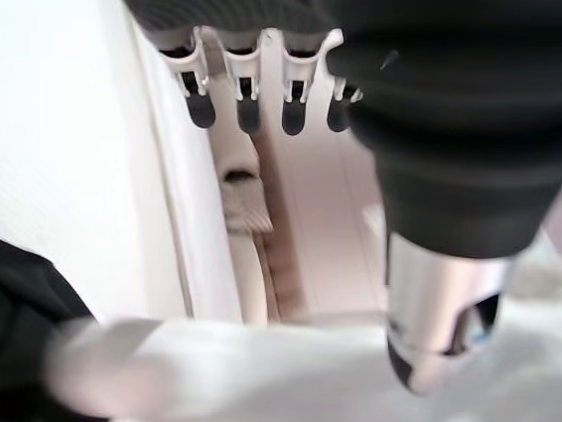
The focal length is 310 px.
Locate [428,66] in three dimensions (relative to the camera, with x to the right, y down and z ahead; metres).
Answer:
(0.026, -0.025, 0.055)

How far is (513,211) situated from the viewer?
63 mm

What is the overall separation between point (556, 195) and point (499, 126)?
21 millimetres

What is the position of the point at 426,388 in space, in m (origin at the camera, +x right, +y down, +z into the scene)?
(0.045, 0.055, 0.094)

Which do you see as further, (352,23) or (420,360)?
(420,360)

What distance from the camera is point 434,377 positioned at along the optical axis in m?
0.09

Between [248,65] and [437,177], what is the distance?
156mm

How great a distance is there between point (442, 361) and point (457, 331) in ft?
0.04

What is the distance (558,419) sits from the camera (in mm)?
157

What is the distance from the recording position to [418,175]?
67mm

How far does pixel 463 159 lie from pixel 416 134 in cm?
1.0

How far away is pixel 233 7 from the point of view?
0.264ft

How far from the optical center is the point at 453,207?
67 mm

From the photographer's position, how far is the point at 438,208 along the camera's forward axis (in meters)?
0.07

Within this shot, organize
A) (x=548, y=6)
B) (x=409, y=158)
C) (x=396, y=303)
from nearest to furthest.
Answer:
1. (x=548, y=6)
2. (x=409, y=158)
3. (x=396, y=303)

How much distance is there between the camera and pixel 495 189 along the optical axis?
6.1cm

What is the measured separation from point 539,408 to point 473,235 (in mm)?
168

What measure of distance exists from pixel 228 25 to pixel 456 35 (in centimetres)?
5.9

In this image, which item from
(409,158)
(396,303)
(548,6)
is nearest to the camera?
(548,6)

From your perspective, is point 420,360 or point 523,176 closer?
point 523,176

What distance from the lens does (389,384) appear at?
0.18 meters

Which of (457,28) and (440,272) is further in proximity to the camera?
(440,272)

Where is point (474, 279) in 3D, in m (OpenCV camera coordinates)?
(0.046, 0.016, 0.074)
